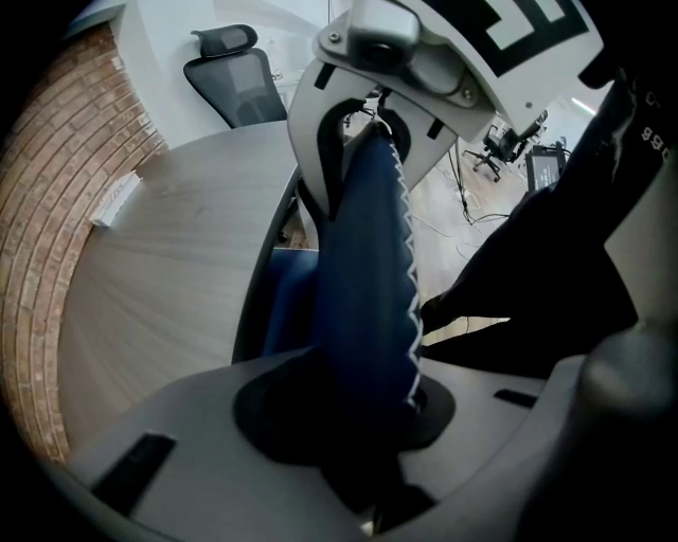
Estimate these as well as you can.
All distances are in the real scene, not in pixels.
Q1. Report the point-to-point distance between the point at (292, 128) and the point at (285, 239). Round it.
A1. 100 cm.

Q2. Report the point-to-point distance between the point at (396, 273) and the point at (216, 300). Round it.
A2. 15 cm.

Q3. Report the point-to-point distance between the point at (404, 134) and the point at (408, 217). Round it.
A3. 5 cm.

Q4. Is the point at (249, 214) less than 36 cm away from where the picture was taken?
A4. Yes.

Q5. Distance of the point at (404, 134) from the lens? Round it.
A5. 7 cm.

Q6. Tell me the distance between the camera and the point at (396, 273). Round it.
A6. 7 cm.

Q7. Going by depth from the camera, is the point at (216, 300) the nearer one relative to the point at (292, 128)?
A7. No.

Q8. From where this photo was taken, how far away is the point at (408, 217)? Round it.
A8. 8 cm.

